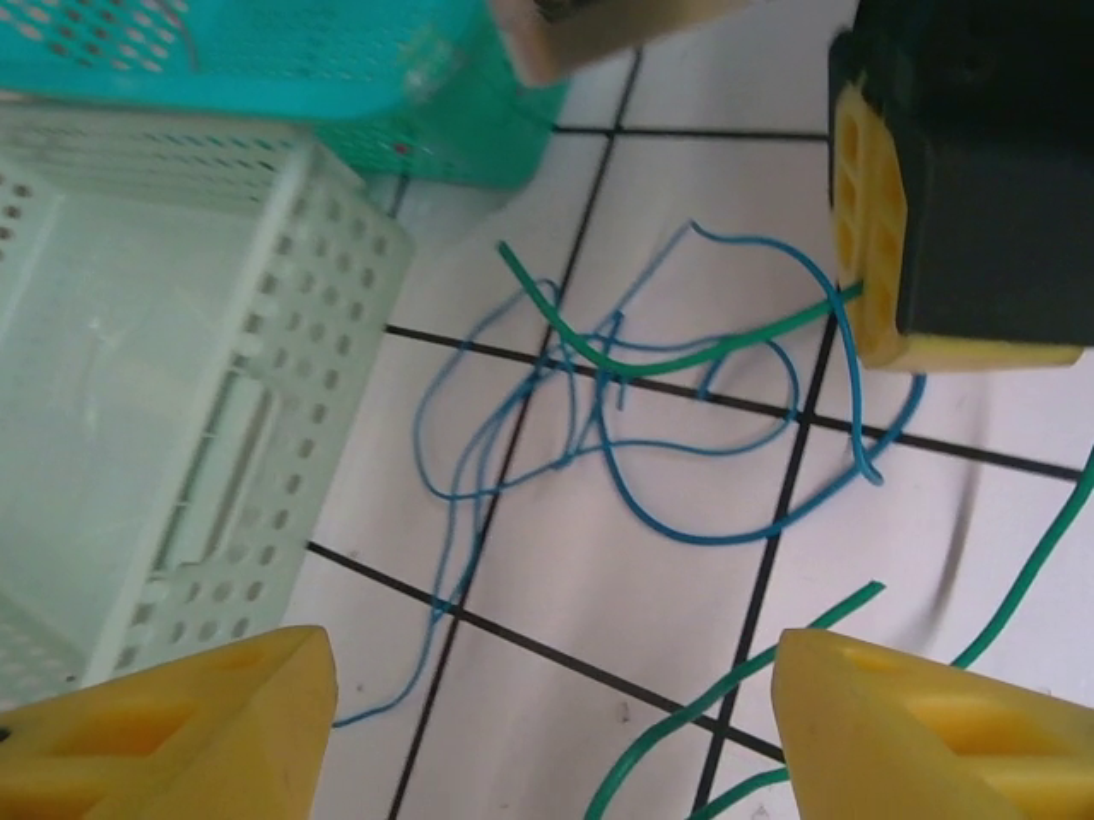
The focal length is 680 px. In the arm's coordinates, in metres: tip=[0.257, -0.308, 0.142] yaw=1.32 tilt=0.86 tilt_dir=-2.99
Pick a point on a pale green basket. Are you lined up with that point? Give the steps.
Pale green basket: at (171, 376)
Where the gripper would land, going straight down: (727, 642)
Error right in the picture: about -0.273 m
Error up in the picture: about 0.128 m
Picture right, in the arm's axes = (cos(yaw), sin(yaw)) = (cos(1.32), sin(1.32)) = (0.248, 0.969)
Picture up, in the arm's axes = (-sin(yaw), cos(yaw)) = (-0.969, 0.248)
Move = error right * picture right + error up * picture up = -0.273 * (0.248, 0.969) + 0.128 * (-0.969, 0.248) = (-0.192, -0.233) m
Goal = tip + move = (0.257, -0.308) + (-0.192, -0.233) = (0.065, -0.541) m
Length of the move = sqrt((-0.192)^2 + (-0.233)^2) = 0.302 m
Lined up (within 0.02 m)? 0.302 >= 0.02, so no
